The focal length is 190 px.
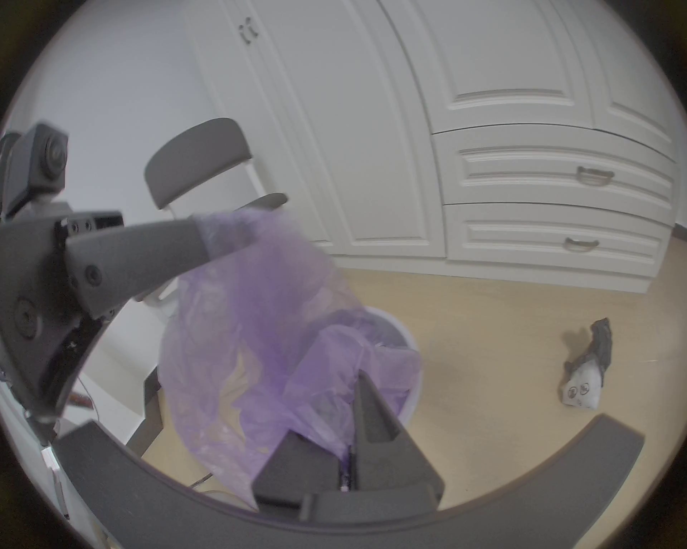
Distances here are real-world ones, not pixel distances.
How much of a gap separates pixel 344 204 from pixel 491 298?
564mm

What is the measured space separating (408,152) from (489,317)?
487 millimetres

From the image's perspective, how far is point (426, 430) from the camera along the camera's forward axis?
285 mm

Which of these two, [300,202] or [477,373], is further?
[300,202]

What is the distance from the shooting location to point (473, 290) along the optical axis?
0.510m

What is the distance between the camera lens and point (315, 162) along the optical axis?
0.563m

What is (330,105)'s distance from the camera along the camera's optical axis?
405 millimetres

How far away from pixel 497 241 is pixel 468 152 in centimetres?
25.1

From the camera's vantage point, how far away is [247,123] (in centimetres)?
56.4

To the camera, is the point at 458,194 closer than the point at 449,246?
Yes

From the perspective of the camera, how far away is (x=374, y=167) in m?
0.483

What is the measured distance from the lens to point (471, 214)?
41.9 cm

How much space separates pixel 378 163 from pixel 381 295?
42.9 cm

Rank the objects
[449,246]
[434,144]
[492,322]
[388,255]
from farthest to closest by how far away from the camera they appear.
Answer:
[388,255] → [449,246] → [492,322] → [434,144]

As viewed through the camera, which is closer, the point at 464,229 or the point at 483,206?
the point at 483,206

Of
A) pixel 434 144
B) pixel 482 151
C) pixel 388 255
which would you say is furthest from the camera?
pixel 388 255

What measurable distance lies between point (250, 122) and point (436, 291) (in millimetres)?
943

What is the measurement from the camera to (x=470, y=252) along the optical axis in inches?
19.10

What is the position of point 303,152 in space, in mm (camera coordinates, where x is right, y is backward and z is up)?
(-135, -556, 419)

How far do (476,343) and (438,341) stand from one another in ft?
0.317

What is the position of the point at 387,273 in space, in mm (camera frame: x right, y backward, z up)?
(179, -735, 9)

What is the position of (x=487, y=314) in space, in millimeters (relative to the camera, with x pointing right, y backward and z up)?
(401, -428, -108)

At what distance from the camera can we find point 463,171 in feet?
1.181
